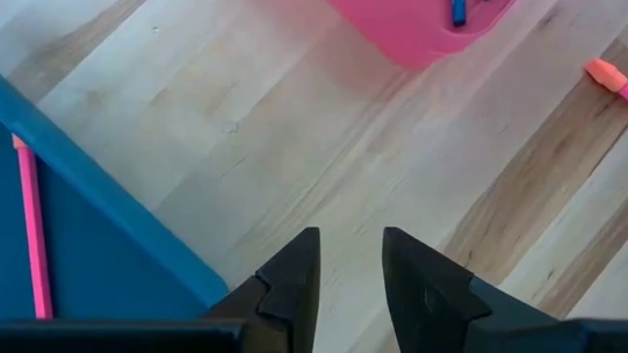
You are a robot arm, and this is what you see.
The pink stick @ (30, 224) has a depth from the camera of 0.20 meters.
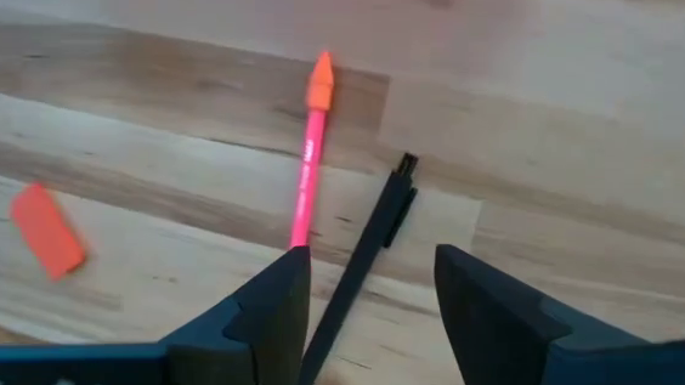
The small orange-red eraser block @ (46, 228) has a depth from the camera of 0.21 meters.
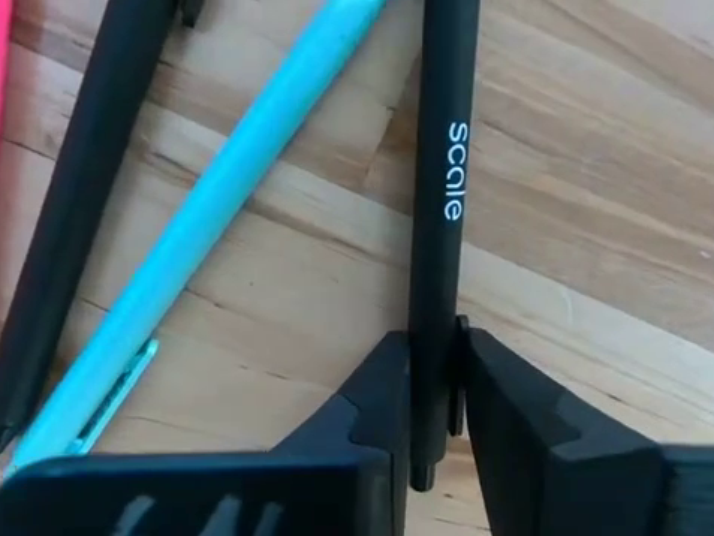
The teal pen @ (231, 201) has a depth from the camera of 0.09 meters.
